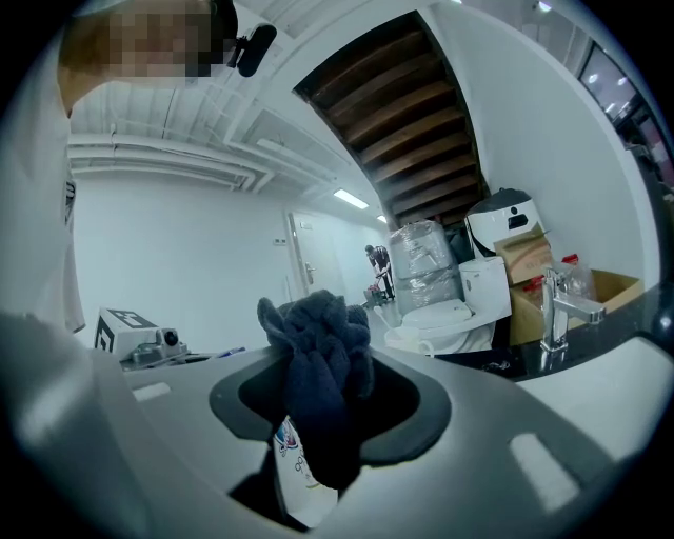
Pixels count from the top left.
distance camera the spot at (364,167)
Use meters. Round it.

Around 1.61 m.

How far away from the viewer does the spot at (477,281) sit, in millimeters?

The depth is 686 mm.

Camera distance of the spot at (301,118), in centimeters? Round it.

About 121 cm.

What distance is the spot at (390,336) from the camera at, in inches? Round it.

13 in or so.

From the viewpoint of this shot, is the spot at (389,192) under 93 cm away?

Nope.

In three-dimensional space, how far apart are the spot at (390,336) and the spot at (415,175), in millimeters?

Around 1933 mm.

